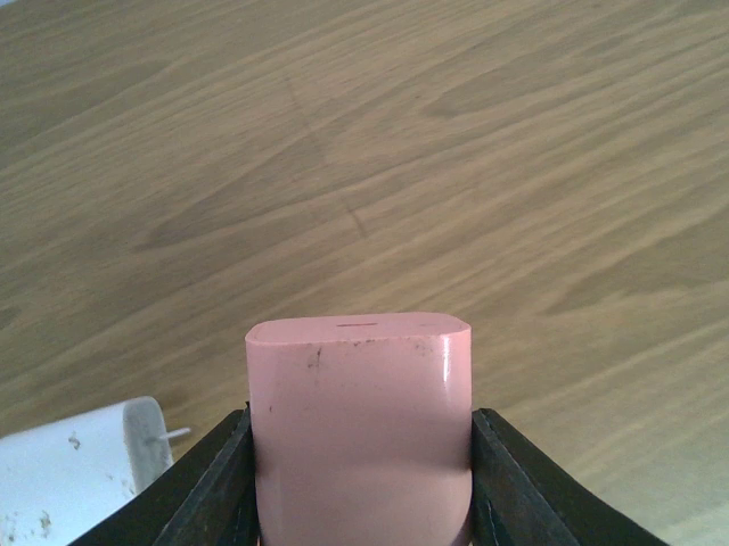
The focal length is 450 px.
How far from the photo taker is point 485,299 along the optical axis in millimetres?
168

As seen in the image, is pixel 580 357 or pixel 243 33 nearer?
pixel 580 357

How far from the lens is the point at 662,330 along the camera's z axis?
0.165 m

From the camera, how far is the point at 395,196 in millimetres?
175

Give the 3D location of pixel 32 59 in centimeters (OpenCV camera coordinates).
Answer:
(-13.9, -9.2, 18.7)

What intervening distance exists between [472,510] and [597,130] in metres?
0.157

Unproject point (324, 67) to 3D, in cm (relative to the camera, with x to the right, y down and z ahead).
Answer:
(-1.6, -8.7, 18.4)

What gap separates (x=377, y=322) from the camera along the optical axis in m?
0.098

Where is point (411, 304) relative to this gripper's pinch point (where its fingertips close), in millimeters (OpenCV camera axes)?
(18, -24, 73)

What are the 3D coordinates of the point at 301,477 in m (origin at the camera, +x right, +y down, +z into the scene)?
(-0.011, 0.035, 0.078)

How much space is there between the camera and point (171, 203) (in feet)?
0.576

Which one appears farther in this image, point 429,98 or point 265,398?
point 429,98

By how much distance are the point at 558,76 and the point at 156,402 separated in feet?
0.662

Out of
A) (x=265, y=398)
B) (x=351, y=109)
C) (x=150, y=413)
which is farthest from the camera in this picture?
(x=351, y=109)

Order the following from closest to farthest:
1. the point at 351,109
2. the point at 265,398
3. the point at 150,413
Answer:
the point at 265,398 < the point at 150,413 < the point at 351,109

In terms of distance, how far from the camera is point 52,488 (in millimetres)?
131

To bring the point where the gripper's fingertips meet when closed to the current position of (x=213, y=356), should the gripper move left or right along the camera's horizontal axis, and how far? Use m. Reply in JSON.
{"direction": "left", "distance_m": 0.056}

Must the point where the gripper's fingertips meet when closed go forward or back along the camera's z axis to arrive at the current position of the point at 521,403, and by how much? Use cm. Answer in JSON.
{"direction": "forward", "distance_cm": 6.6}

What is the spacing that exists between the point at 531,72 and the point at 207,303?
0.160 meters

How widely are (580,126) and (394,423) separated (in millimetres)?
156

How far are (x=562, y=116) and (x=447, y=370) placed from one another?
0.144 metres

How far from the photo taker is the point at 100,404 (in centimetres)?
16.3

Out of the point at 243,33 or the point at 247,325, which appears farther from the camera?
the point at 243,33

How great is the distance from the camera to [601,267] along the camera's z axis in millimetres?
169

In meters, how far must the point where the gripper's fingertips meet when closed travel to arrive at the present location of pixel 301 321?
0.029

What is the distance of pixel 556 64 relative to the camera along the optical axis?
0.183m
